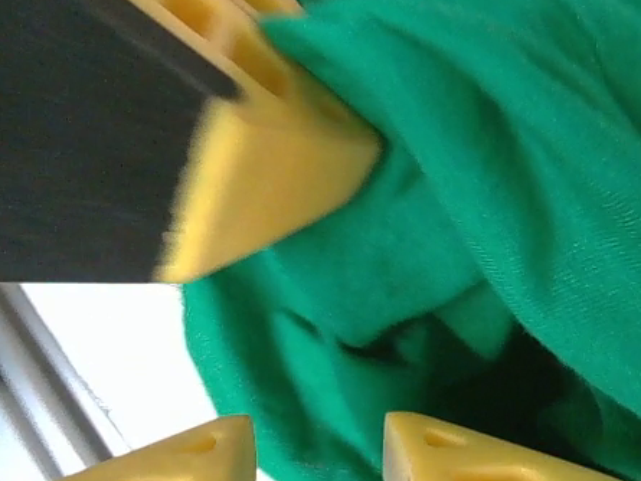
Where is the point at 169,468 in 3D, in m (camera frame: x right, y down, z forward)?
(-0.019, 0.029, 0.072)

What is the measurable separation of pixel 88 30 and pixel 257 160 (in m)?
0.025

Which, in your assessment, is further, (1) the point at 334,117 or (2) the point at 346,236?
(2) the point at 346,236

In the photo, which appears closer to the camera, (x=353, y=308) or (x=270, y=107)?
(x=270, y=107)

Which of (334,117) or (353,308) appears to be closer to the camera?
(334,117)

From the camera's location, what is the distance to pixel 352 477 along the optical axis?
179mm

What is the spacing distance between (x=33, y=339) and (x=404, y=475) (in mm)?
246

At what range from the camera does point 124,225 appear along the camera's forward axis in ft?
0.258

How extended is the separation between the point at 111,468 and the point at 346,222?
59mm

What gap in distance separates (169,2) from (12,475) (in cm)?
25.2

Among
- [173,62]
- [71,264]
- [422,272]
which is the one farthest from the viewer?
[422,272]

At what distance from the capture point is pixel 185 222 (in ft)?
0.258

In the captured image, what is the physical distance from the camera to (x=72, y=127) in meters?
0.067

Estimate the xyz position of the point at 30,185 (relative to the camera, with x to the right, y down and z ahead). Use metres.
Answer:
(-0.038, -0.007, 0.073)

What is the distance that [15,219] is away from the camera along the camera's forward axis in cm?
7.8

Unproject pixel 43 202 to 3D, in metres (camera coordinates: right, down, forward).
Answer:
(-0.038, -0.005, 0.075)

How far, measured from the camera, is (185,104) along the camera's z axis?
65 mm

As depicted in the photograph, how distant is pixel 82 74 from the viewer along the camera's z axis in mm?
62

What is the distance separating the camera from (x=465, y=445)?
3.07 inches

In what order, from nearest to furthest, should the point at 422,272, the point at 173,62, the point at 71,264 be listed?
the point at 173,62 → the point at 71,264 → the point at 422,272

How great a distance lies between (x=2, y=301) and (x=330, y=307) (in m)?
0.236

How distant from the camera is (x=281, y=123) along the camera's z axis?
0.074m
